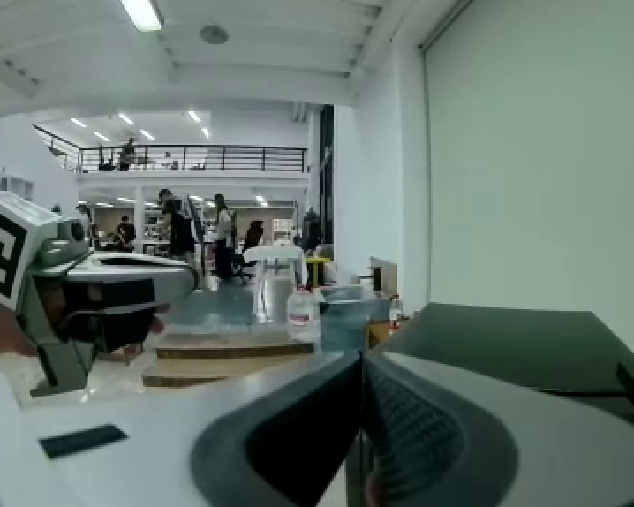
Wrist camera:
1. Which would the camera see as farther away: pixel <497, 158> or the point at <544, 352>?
pixel <497, 158>
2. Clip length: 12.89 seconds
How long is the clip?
The clip is 12.89 seconds long.
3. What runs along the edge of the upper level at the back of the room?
A dark railing
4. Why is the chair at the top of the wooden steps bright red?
The chair there isn't red; it is white.
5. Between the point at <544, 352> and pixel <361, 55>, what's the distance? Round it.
2.7 m
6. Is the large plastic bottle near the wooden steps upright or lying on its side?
The bottle is standing upright.
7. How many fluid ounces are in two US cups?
16 fluid ounces
